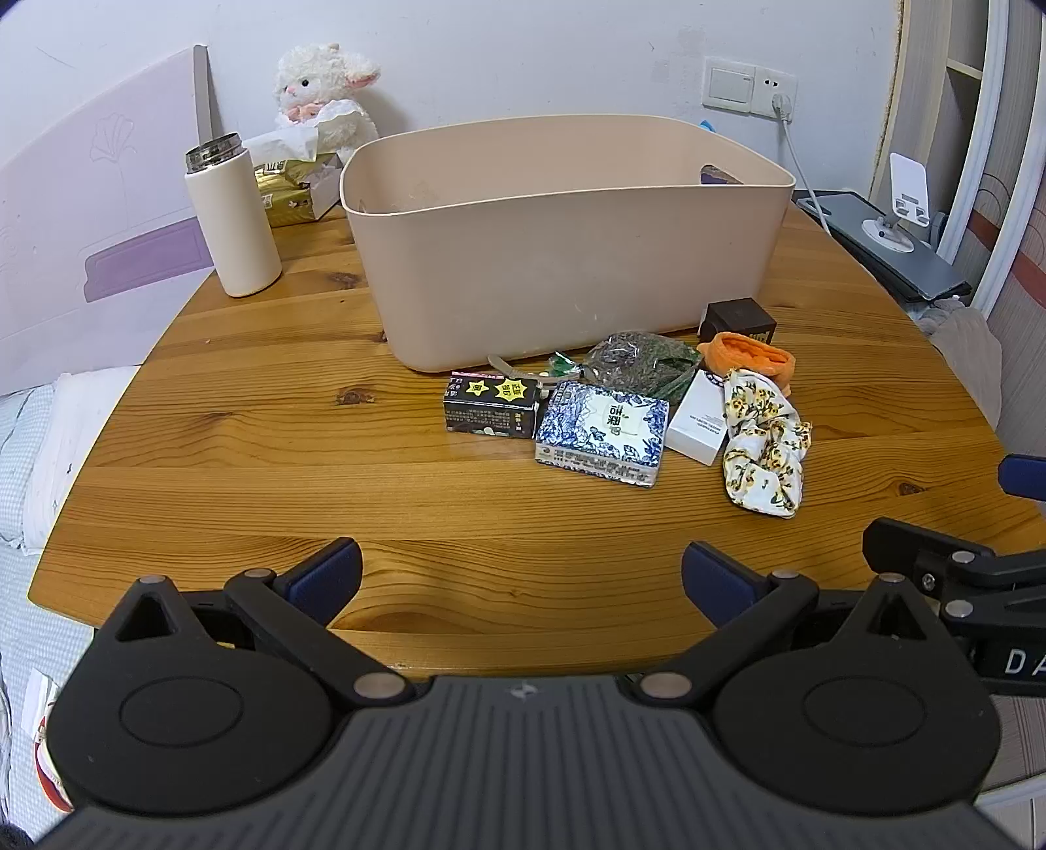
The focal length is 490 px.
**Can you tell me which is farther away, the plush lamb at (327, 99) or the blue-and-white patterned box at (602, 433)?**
plush lamb

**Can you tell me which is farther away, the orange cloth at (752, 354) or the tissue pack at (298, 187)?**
tissue pack

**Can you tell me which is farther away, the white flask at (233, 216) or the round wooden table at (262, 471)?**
white flask

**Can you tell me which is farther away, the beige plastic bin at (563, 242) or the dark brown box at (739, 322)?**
dark brown box

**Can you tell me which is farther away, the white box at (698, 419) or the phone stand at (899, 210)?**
phone stand

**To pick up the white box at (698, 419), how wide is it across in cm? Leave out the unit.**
3.0

